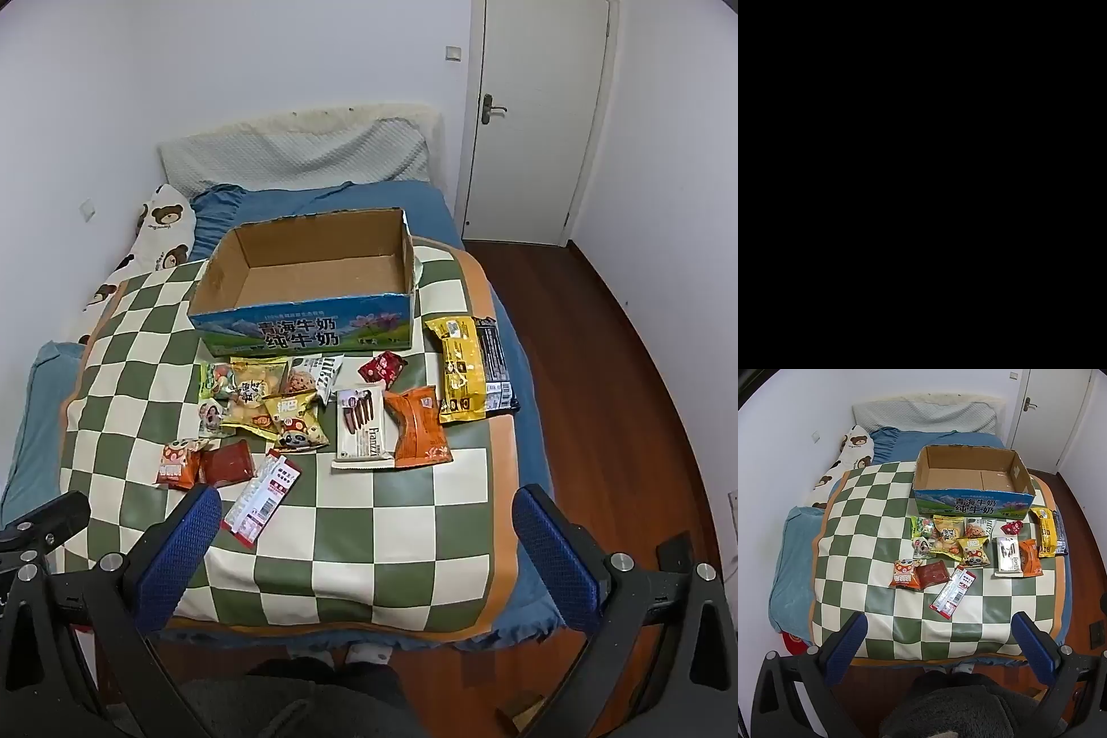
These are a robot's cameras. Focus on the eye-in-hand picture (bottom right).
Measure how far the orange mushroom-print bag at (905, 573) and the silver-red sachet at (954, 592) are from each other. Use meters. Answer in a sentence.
Taking depth into account, the orange mushroom-print bag at (905, 573) and the silver-red sachet at (954, 592) are 0.129 m apart.
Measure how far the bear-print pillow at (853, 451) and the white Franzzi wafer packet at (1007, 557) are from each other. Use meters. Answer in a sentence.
Taking depth into account, the bear-print pillow at (853, 451) and the white Franzzi wafer packet at (1007, 557) are 1.433 m apart.
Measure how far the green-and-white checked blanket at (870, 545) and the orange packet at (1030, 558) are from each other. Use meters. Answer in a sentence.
Taking depth into account, the green-and-white checked blanket at (870, 545) and the orange packet at (1030, 558) are 0.454 m apart.
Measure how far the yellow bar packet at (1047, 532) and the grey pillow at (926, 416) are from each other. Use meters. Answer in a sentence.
Taking depth into account, the yellow bar packet at (1047, 532) and the grey pillow at (926, 416) are 1.632 m apart.
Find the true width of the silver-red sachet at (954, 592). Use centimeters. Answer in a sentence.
The span of the silver-red sachet at (954, 592) from edge to edge is 5.2 cm.
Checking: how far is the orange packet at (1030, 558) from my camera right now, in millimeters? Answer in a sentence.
The camera is separated from the orange packet at (1030, 558) by 439 mm.
